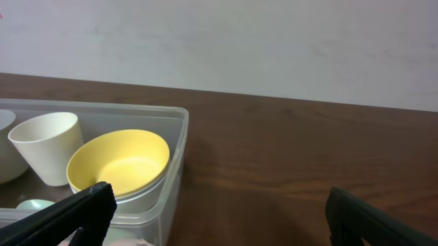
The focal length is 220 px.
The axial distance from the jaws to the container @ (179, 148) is 14.6 cm.
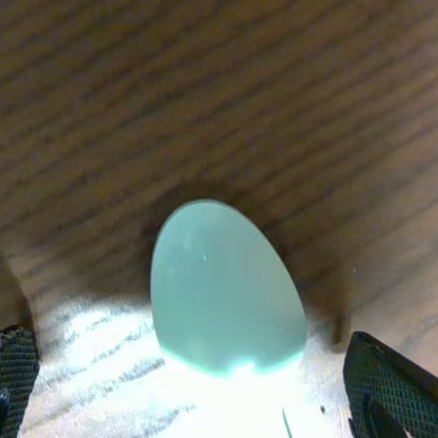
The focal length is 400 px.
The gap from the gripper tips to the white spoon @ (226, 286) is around 2.4 cm.
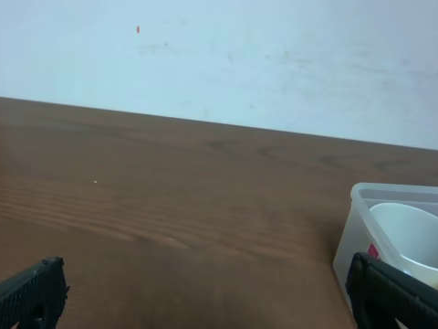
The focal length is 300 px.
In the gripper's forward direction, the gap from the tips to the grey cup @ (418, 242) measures 13.6 cm.
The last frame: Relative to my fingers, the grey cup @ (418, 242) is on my right.
